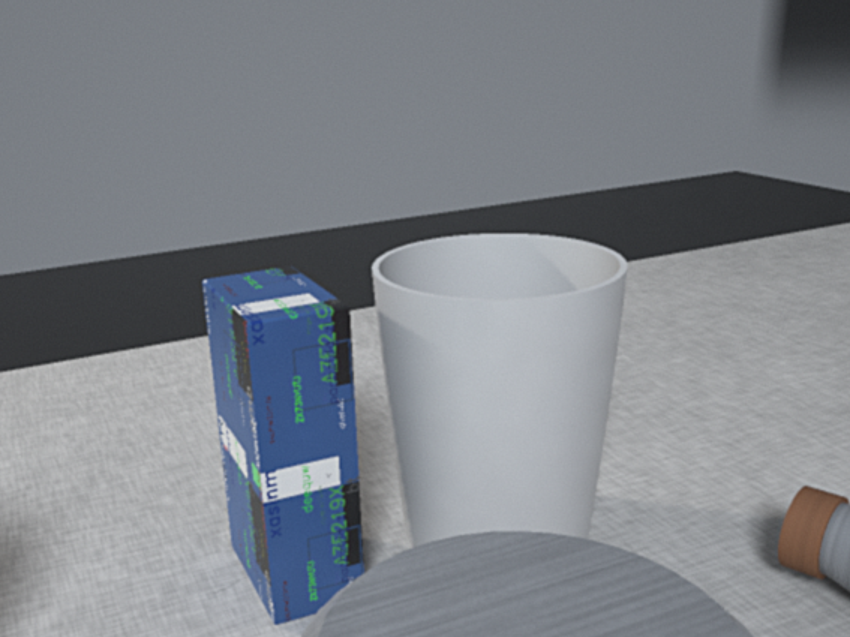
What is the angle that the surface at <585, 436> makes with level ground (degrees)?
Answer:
85°
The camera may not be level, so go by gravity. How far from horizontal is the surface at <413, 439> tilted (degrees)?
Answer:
85°
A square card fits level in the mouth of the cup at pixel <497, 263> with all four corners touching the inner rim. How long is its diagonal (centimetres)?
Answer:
8.8 centimeters
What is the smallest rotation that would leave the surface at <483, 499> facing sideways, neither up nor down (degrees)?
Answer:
5°
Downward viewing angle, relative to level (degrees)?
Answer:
19°
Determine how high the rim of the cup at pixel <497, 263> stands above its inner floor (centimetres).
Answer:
10.8 centimeters
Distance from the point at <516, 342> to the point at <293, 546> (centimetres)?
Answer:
10.3 centimeters
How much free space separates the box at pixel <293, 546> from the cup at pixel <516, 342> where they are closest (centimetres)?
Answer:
2.2 centimeters
